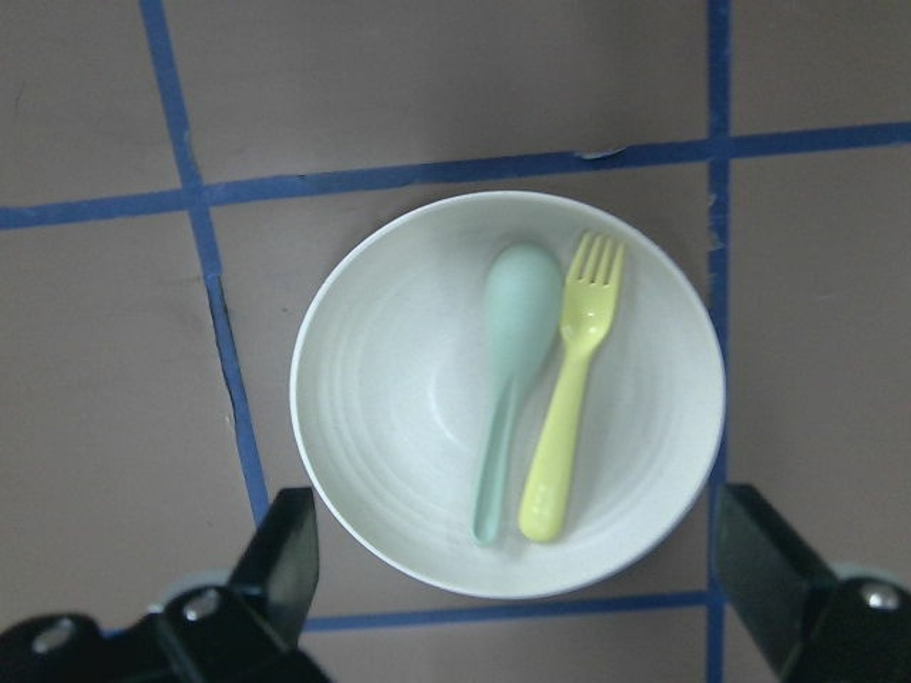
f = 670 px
the plate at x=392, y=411 fingertip range (m):
0.183
